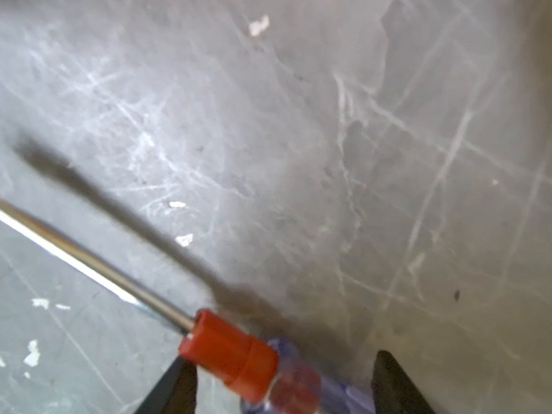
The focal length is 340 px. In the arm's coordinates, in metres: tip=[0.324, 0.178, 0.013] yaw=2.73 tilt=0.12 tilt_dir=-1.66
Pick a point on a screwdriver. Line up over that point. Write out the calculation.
Screwdriver: pixel (293, 399)
Going straight down, the gripper lands at: (273, 367)
Gap right in the image ≈ 0.005 m
Gap up in the image ≈ 0.000 m
Image right, in the arm's axes = (cos(yaw), sin(yaw)) = (cos(2.73), sin(2.73)) = (-0.916, 0.400)
Image up, in the arm's axes = (-sin(yaw), cos(yaw)) = (-0.400, -0.916)
Move = gap right × image right + gap up × image up = 0.005 × (-0.916, 0.400) + 0.000 × (-0.400, -0.916) = (-0.005, 0.002) m
New position = tip + move = (0.324, 0.178) + (-0.005, 0.002) = (0.319, 0.180) m
Length of the move = √((-0.005)² + 0.002²) = 0.005 m
Lined up already (within 0.02 m)? 0.005 < 0.02, so yes
